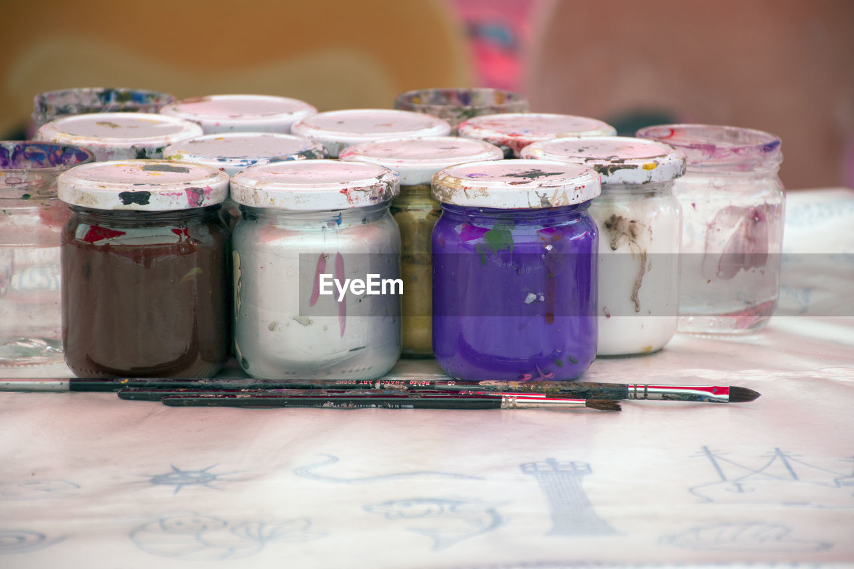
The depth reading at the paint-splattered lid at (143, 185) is 53.1 centimetres.
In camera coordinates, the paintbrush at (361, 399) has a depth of 53.9 centimetres.
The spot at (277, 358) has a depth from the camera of 54.8 centimetres.
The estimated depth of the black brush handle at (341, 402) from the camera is 54.0 centimetres.
